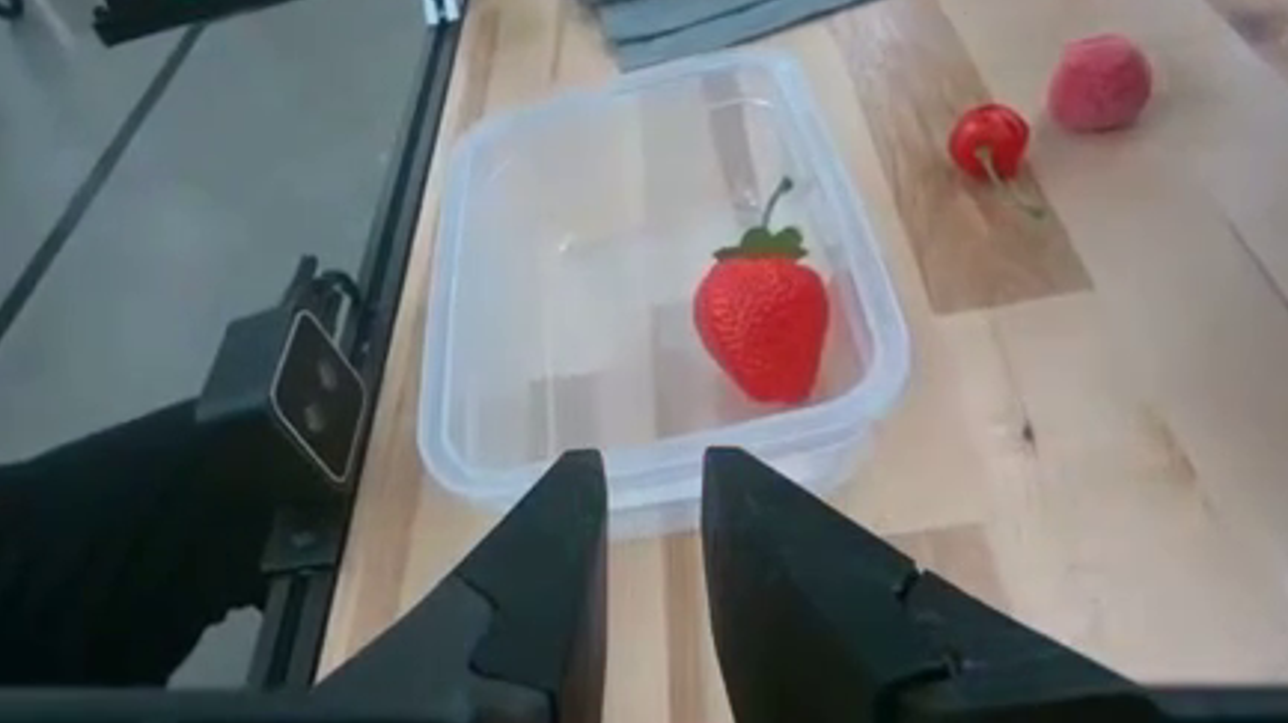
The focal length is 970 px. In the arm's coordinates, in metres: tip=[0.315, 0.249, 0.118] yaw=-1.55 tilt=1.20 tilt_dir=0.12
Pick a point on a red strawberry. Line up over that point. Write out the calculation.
Red strawberry: at (765, 322)
Going straight down, the gripper lands: below the image
Error right in the image ≈ 0.020 m
Error up in the image ≈ 0.129 m
Image right, in the arm's axes = (cos(yaw), sin(yaw)) = (cos(-1.55), sin(-1.55)) = (0.021, -1.000)
Image up, in the arm's axes = (-sin(yaw), cos(yaw)) = (1.000, 0.021)
Move = error right × image right + error up × image up = 0.020 × (0.021, -1.000) + 0.129 × (1.000, 0.021) = (0.129, -0.017) m
New position = tip + move = (0.315, 0.249) + (0.129, -0.017) = (0.444, 0.232) m
Distance to move = √(0.129² + (-0.017)²) = 0.130 m
Already lined up (within 0.02 m)? 0.130 ≥ 0.02, so no
